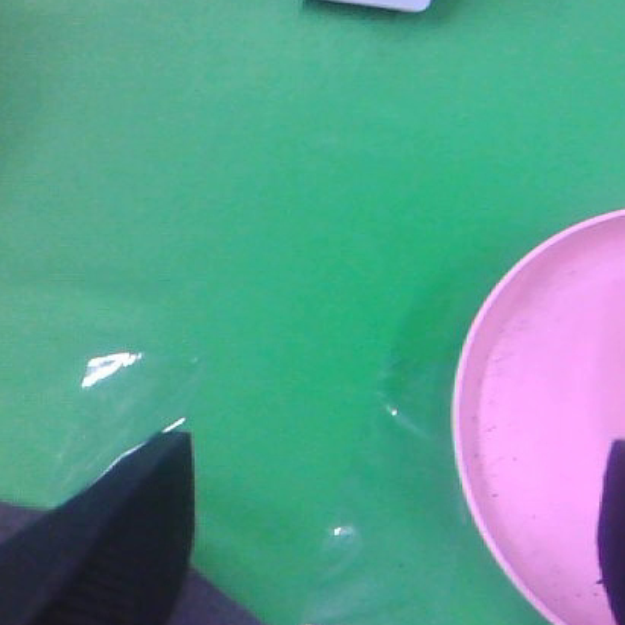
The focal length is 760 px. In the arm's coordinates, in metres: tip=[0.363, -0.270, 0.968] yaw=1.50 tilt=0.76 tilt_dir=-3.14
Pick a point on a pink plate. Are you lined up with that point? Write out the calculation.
Pink plate: pixel (554, 411)
Spot straight below the gripper: (427, 565)
Error right in the picture ≈ 0.058 m
Error up in the picture ≈ 0.064 m
Picture right, in the arm's axes = (cos(yaw), sin(yaw)) = (cos(1.50), sin(1.50)) = (0.071, 0.997)
Picture up, in the arm's axes = (-sin(yaw), cos(yaw)) = (-0.997, 0.071)
Move = error right · picture right + error up · picture up = 0.058 · (0.071, 0.997) + 0.064 · (-0.997, 0.071) = (-0.060, 0.062) m
Target = tip + move = (0.363, -0.270) + (-0.060, 0.062) = (0.303, -0.208) m
Length of the move = √((-0.060)² + 0.062²) = 0.086 m
Lined up (within 0.02 m)? 0.086 ≥ 0.02, so no
